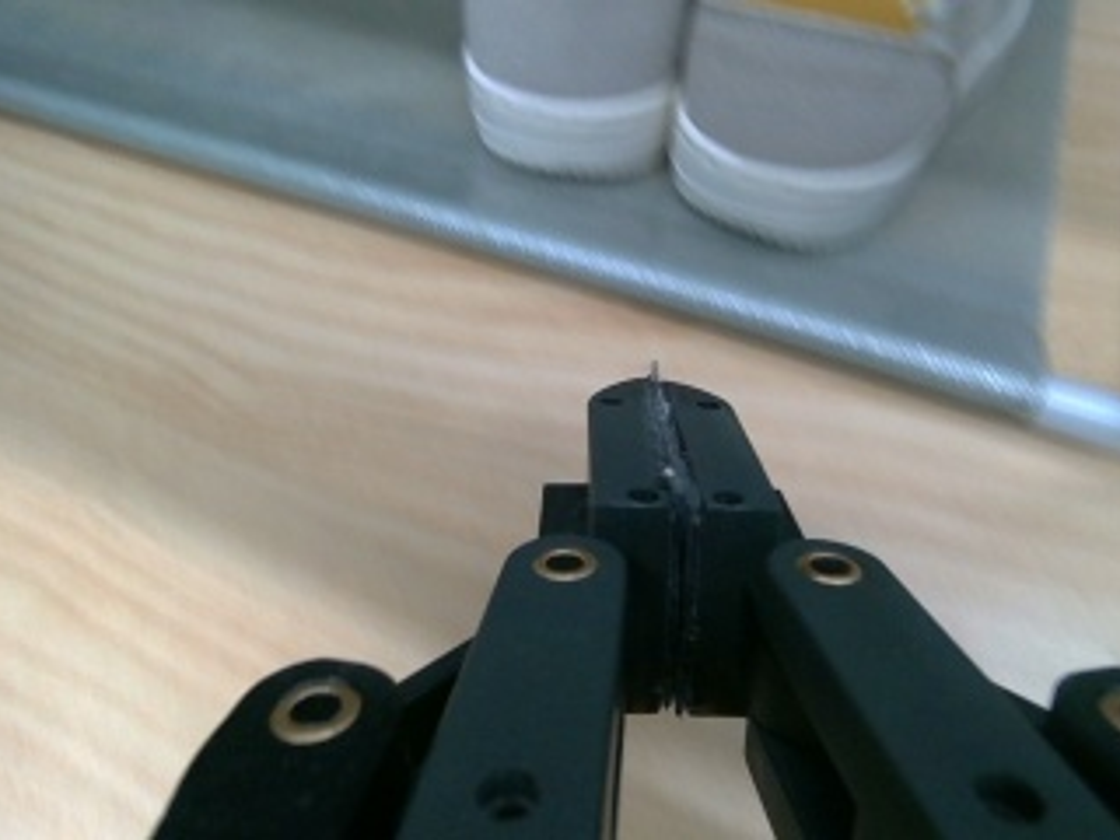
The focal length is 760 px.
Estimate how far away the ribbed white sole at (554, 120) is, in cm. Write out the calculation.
True size ~ 5.2 cm
Edge pixels: (470, 107), (663, 137)
Apparent size = sqrt((663 - 470)**2 + (137 - 107)**2) = 195 px
Depth = focal length * true size / apparent size = 760 * 5.2 / 195 = 20.3 cm
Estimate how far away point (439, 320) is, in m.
0.18
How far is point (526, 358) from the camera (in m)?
0.17
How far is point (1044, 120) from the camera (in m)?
0.22
